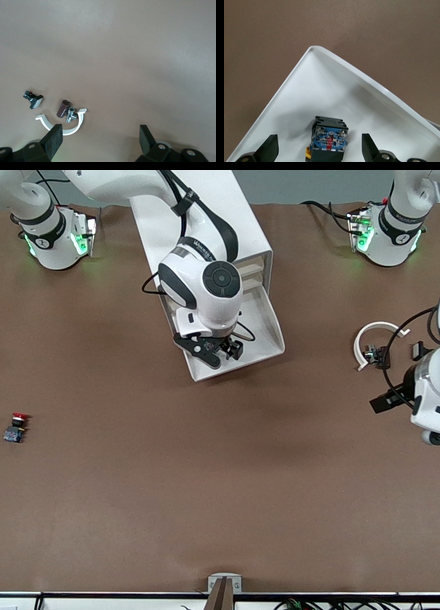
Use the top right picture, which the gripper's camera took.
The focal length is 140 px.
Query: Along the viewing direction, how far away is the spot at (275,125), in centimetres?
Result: 15.3 centimetres
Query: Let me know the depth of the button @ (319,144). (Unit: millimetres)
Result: 137 millimetres
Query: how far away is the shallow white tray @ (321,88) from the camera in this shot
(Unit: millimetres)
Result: 157 millimetres
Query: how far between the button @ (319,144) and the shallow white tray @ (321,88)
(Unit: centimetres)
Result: 5.8 centimetres
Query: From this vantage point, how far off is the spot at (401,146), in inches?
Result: 6.9 inches
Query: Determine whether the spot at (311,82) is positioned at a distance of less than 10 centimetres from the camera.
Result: no
